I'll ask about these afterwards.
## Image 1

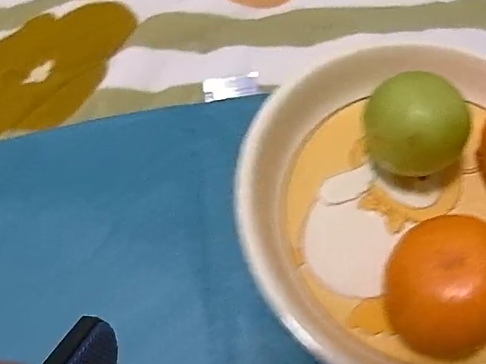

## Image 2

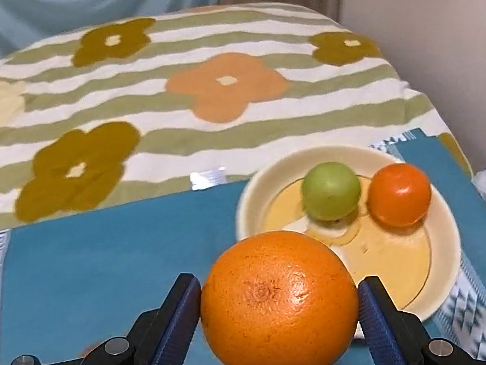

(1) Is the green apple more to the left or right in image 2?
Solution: Right
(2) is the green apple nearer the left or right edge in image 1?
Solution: Right
